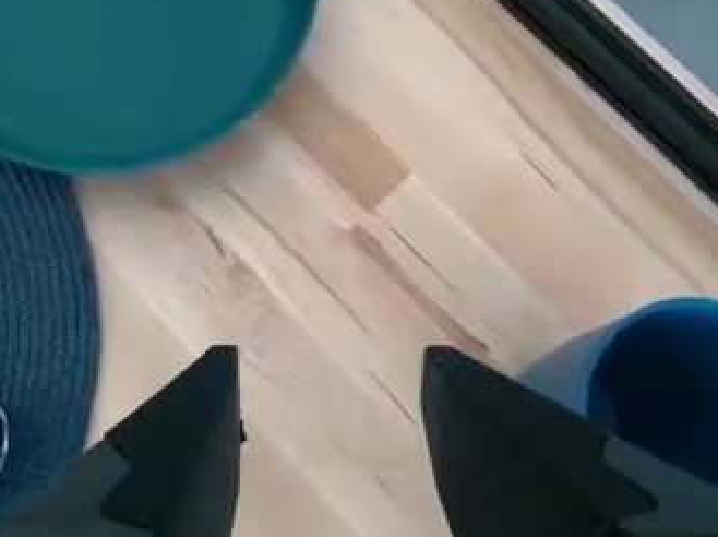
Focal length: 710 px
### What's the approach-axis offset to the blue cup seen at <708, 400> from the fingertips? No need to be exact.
0.13 metres ahead.

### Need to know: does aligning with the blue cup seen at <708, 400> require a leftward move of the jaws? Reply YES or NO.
NO.

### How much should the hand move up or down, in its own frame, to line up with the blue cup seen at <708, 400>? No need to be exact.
It's 0.09 metres down in the gripper's frame.

